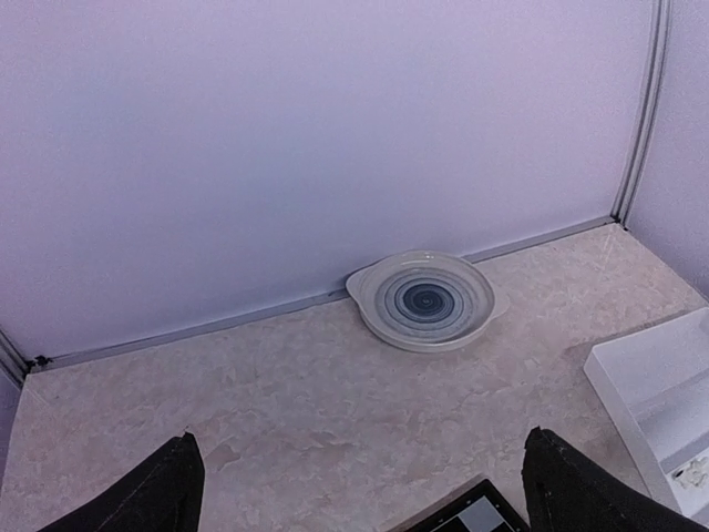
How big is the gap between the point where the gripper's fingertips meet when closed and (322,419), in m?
0.33

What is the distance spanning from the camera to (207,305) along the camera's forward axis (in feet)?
1.77

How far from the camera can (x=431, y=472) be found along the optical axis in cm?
34.7

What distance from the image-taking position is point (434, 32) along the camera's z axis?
0.41 m

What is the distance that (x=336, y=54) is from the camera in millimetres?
396

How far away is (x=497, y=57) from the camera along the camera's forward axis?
0.45 metres

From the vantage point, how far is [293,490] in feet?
1.11

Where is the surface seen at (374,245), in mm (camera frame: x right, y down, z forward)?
(28, -31, 573)

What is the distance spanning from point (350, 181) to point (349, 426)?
0.30 m

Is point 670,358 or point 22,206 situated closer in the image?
point 22,206

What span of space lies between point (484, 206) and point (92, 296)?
609mm

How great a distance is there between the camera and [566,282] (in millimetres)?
551

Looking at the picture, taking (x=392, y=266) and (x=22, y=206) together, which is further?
(x=392, y=266)

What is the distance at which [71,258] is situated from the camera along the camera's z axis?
16.79 inches

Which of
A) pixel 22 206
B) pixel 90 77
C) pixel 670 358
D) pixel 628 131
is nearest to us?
pixel 90 77

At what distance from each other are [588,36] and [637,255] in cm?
39.6

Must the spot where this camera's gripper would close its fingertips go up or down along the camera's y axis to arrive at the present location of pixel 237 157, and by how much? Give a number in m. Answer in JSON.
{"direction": "up", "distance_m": 0.178}

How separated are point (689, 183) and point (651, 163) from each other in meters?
0.10

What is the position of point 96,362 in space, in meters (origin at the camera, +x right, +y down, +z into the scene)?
(-0.375, 0.140, 0.471)

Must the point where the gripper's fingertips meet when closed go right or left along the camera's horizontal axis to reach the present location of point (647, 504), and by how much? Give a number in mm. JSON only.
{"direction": "right", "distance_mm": 55}

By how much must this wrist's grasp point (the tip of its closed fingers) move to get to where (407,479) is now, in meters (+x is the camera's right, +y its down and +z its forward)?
(0.049, 0.158, 0.250)

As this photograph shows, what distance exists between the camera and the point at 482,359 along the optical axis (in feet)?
1.49

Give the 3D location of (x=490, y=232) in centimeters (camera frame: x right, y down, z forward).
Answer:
(22.7, -5.8, 63.5)

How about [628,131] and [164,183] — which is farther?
[628,131]

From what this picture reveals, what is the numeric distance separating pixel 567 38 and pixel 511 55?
117mm

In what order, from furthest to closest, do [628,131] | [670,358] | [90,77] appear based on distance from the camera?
[628,131] > [670,358] > [90,77]

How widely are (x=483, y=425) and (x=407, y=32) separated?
0.45m
